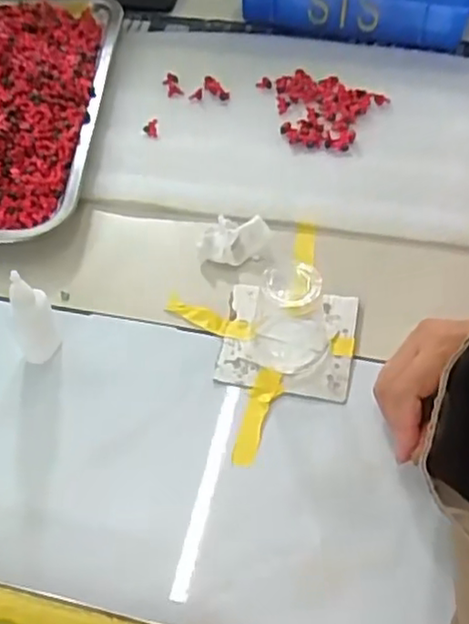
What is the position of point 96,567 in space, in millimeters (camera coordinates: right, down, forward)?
(-82, 153, 369)

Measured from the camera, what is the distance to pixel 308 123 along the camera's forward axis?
0.61m

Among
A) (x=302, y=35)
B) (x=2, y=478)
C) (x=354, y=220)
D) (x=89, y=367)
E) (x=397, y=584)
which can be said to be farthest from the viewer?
(x=302, y=35)

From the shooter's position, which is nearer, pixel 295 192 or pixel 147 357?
pixel 147 357

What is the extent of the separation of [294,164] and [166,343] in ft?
0.70

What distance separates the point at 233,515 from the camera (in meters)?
0.39

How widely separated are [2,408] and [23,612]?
0.484 feet

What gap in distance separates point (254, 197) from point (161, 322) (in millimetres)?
144

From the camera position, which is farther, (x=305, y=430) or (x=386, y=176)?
(x=386, y=176)

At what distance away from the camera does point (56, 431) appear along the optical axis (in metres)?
0.43

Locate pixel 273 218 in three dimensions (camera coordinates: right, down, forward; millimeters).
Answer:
(31, -74, 542)

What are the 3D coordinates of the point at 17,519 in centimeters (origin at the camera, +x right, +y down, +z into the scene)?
(-13.6, 13.1, 38.7)

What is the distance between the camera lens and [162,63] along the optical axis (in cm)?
66.5

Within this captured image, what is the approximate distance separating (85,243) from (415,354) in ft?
0.90

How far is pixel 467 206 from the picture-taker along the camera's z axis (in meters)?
0.55

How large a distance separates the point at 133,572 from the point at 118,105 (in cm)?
42.6

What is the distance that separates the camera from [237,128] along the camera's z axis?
612 mm

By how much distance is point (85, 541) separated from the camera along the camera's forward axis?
377 millimetres

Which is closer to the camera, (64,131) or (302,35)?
(64,131)

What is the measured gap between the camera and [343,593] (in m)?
0.37

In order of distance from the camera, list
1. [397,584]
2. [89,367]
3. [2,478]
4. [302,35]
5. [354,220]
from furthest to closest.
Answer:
[302,35]
[354,220]
[89,367]
[2,478]
[397,584]

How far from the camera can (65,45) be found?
63.5cm

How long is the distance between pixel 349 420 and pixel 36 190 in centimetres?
31.2
